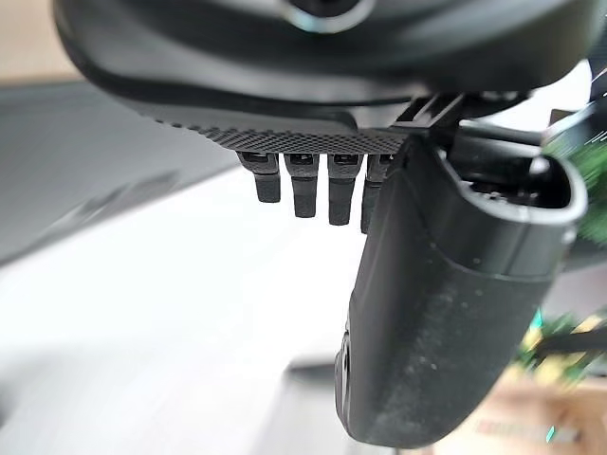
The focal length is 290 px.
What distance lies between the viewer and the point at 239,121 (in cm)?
6.1

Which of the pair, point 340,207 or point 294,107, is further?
point 340,207

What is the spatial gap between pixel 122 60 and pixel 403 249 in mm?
58

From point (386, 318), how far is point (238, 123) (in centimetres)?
5.4

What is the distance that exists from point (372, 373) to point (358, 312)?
0.051 ft

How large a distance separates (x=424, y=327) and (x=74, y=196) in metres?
0.396

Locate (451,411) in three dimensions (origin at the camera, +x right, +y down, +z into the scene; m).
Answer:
(0.030, 0.040, 0.065)

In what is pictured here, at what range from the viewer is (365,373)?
7.4 centimetres

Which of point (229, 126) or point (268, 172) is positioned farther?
point (268, 172)

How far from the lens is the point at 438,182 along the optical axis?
5.0cm

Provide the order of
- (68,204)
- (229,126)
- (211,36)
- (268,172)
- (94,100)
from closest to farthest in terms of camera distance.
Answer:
(211,36) < (229,126) < (268,172) < (94,100) < (68,204)

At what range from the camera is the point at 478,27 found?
0.126 feet

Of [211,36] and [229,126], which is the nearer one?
[211,36]

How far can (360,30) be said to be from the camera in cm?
4.0

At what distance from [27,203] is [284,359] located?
0.629 m

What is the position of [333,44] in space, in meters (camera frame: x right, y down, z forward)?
(0.002, -0.028, 0.042)

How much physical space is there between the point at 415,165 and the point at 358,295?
40mm

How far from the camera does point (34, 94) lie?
7.12 inches

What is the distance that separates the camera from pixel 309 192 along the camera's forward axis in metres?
0.161

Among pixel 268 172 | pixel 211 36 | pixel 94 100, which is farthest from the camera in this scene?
pixel 94 100

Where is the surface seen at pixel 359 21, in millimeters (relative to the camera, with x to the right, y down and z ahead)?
(6, -30, 39)

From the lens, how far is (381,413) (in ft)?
0.231

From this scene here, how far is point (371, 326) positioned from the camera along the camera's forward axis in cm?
7.1
